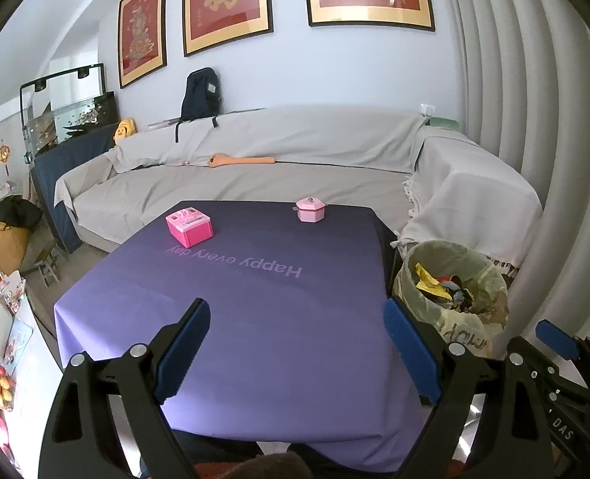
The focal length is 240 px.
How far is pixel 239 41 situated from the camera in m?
1.098

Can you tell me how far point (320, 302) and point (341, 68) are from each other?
127.4cm

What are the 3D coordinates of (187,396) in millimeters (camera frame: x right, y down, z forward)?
(-118, 172, 201)

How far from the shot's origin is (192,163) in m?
1.379

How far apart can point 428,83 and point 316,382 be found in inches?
55.19

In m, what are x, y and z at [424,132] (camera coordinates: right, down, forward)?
(0.542, -0.448, 0.829)

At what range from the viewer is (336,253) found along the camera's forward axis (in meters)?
0.433

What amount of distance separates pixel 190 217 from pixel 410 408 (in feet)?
1.701

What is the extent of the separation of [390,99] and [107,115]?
8.025ft

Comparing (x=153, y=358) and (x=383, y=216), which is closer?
(x=153, y=358)

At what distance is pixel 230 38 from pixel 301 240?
1467mm

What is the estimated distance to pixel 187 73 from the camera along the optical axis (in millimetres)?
1290

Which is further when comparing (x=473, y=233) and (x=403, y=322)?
(x=473, y=233)

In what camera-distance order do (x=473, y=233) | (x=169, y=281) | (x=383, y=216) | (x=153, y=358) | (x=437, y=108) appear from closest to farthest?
(x=153, y=358) < (x=169, y=281) < (x=473, y=233) < (x=383, y=216) < (x=437, y=108)

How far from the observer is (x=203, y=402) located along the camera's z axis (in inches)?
7.78

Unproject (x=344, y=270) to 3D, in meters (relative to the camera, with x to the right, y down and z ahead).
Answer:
(0.081, 0.052, 0.387)

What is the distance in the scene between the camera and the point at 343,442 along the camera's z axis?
0.547ft

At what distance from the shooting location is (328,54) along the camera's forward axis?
1.029 m

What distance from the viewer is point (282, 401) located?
8.02 inches

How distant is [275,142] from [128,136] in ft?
5.018

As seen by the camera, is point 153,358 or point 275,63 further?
point 275,63

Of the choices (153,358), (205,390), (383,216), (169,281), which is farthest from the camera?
(383,216)

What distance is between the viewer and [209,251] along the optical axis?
1.498ft
